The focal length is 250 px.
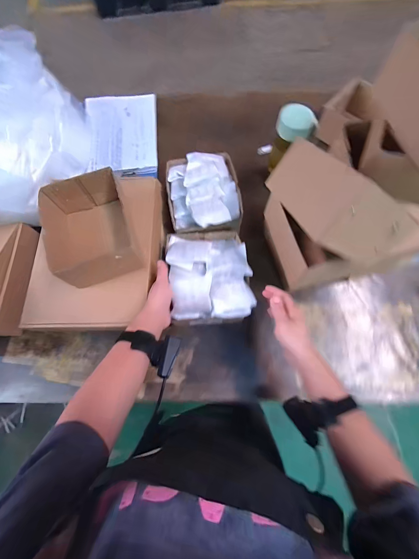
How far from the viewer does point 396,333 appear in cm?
55.4

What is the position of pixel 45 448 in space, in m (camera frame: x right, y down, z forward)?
(-0.184, 0.189, 0.280)

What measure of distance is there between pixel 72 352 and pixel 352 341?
0.622 metres

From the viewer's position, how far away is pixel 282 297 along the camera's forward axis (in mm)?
452

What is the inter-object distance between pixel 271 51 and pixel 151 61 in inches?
35.04

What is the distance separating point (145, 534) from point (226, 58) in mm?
2381

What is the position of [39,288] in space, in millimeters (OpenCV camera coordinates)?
(-363, 19, 533)

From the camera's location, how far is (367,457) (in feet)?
1.025

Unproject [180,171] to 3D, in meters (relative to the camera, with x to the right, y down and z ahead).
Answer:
(-0.070, -0.259, 0.598)

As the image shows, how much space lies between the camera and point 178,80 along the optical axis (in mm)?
1743

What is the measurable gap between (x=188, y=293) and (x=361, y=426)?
32.6 cm

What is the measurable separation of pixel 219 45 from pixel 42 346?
2181 mm

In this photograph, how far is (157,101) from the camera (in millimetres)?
767

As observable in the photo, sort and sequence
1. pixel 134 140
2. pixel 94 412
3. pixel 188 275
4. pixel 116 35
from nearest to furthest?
pixel 94 412
pixel 188 275
pixel 134 140
pixel 116 35

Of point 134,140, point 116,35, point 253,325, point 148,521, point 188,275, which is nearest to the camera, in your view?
point 148,521

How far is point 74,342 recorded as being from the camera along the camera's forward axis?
564 mm

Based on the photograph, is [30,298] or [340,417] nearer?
[340,417]

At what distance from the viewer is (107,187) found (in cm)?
55.3

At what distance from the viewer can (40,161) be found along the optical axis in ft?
1.783

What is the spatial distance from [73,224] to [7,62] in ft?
1.166

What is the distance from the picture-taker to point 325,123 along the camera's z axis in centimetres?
67.4

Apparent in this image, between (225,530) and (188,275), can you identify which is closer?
(225,530)

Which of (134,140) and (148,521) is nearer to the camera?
(148,521)
